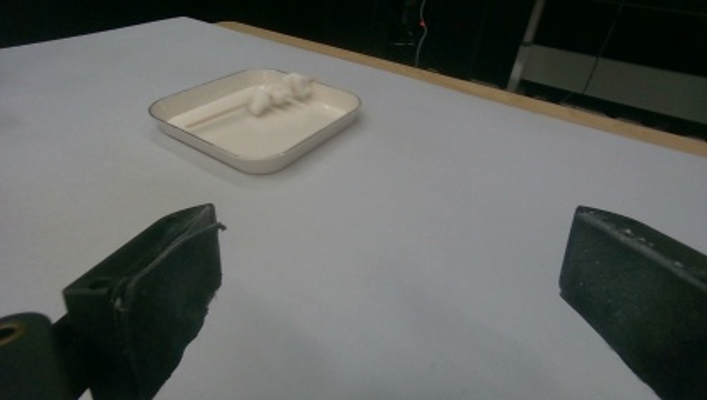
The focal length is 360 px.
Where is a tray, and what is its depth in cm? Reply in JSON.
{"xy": [329, 127], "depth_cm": 30.6}
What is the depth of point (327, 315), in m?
0.18
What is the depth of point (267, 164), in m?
0.27
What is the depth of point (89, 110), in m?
0.34
